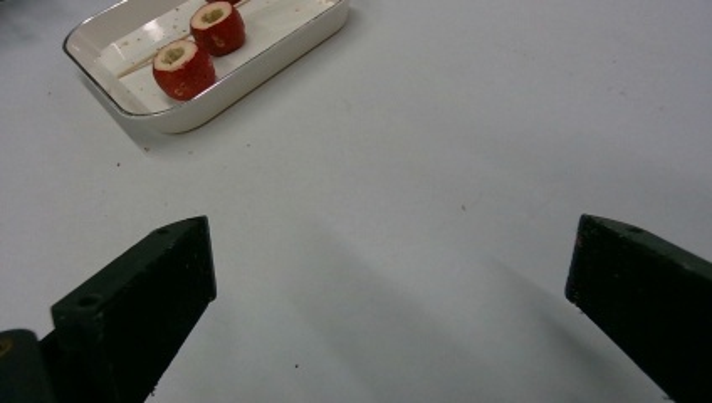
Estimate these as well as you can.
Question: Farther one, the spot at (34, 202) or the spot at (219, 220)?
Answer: spot at (34, 202)

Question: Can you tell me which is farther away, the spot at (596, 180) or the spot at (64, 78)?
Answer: spot at (64, 78)

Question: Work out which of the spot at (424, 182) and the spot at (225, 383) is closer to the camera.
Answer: spot at (225, 383)

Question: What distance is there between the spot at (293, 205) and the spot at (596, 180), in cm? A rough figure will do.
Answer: 11

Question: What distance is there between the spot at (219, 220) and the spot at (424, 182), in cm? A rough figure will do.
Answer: 8

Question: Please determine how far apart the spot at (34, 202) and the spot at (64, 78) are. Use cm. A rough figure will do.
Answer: 11

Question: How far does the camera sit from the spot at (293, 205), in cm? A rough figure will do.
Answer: 15

